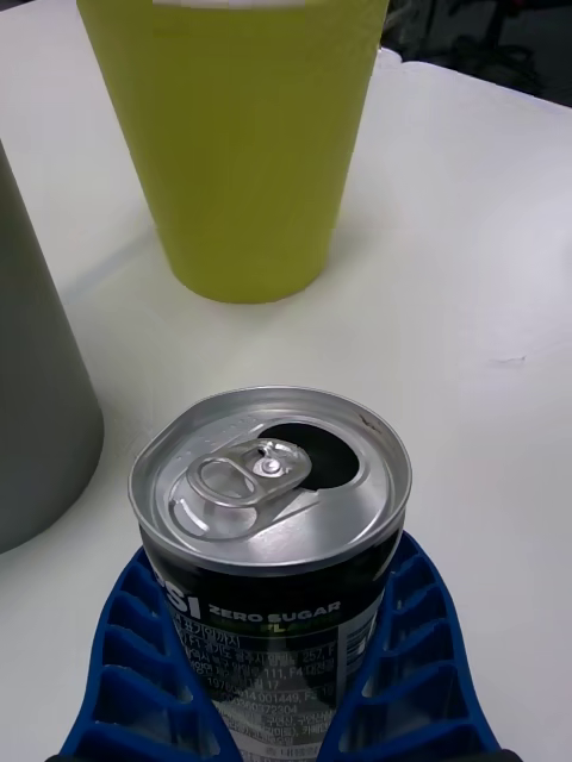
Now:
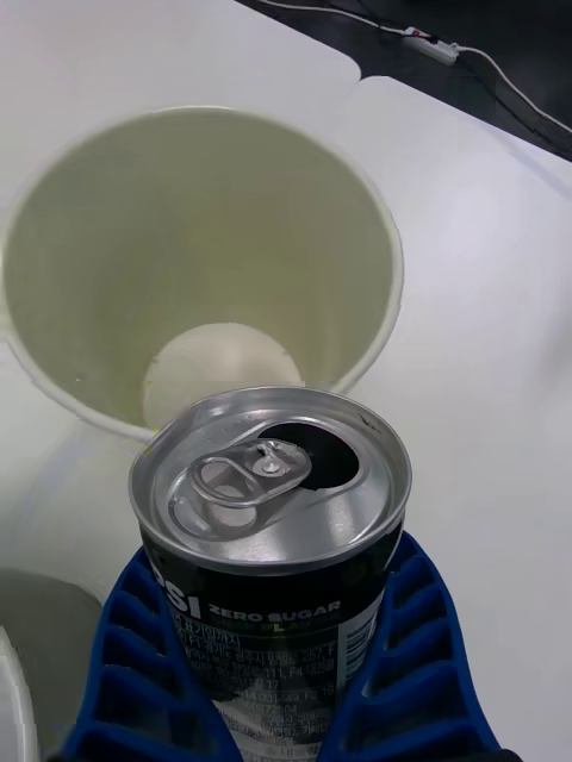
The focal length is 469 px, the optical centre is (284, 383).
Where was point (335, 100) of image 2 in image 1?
[377, 72]
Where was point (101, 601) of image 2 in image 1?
[94, 388]
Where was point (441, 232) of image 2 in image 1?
[472, 154]
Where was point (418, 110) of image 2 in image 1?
[453, 80]
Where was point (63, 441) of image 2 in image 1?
[90, 265]
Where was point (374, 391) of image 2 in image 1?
[399, 254]
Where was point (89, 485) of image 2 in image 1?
[106, 298]
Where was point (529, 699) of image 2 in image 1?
out of view
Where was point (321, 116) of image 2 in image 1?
hidden
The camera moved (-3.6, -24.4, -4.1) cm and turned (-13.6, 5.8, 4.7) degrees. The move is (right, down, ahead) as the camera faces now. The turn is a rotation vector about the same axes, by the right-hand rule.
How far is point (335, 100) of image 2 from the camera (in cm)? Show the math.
Same point in image 1: (377, 72)
Lens distortion: small
Without the rotation = (377, 72) rotated by (13.6, -5.8, -4.7) degrees = (307, -123)
Shift in y = -123 - 100 = -223 px
Pixels from centre = -123 - 383 = -506 px
Depth = (focal length · move down - pixels from centre · move ahead) / shift = (469 · (-24.4) - (-506) · (-4.1)) / (-223) = (-11443.6 - 2074.6) / (-223) = -13518.2 / (-223) = 60.6 cm
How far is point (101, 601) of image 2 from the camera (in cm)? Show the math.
Same point in image 1: (94, 388)
Lens distortion: small
Without the rotation = (94, 388) rotated by (13.6, -5.8, -4.7) degrees = (27, 291)
Shift in y = 291 - 601 = -310 px
Pixels from centre = 291 - 383 = -92 px
Depth = (focal length · move down - pixels from centre · move ahead) / shift = (469 · (-24.4) - (-92) · (-4.1)) / (-310) = (-11443.6 - 377.2) / (-310) = -11820.8 / (-310) = 38.1 cm
